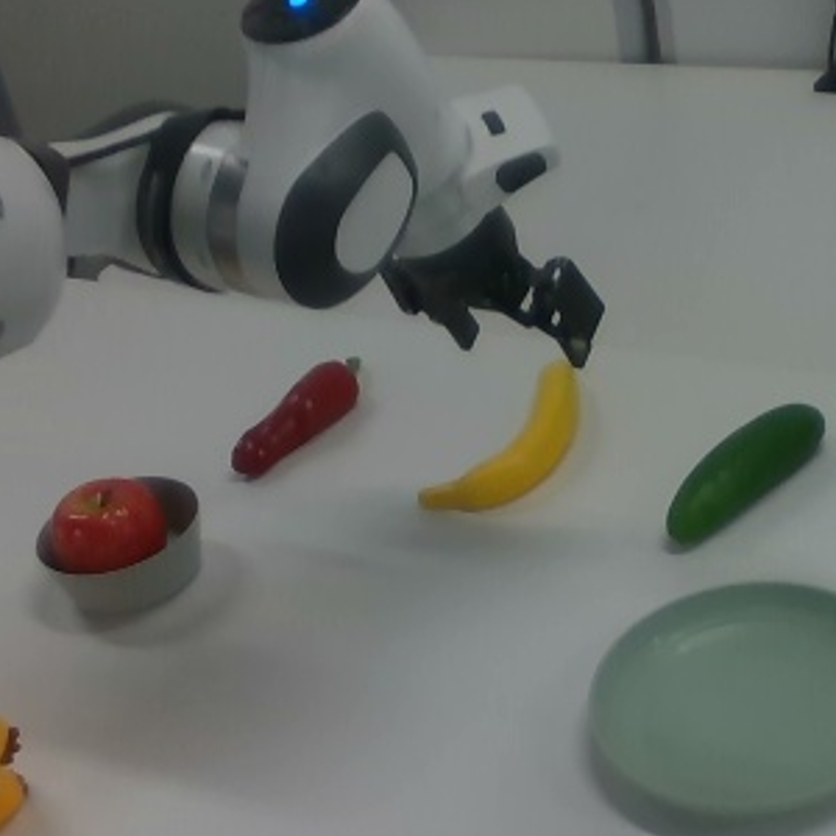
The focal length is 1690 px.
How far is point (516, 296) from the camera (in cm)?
110.3
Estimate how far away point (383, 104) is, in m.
0.929
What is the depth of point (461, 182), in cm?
100.1
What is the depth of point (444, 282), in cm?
106.5
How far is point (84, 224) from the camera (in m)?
0.910
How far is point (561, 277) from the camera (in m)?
1.082
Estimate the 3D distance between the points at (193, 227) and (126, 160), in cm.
5.9
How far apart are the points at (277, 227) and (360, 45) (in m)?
0.109
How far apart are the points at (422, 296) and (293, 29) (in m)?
0.307
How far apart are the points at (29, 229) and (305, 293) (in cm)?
21.1
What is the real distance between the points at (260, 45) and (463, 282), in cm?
22.1
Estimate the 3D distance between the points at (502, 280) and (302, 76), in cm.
23.3
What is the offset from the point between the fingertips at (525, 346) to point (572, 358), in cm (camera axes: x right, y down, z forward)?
3.4, 0.9, -3.7
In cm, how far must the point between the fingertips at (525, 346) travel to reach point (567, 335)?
7.3
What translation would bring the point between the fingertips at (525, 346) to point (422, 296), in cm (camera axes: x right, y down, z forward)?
-7.1, -3.4, -1.6
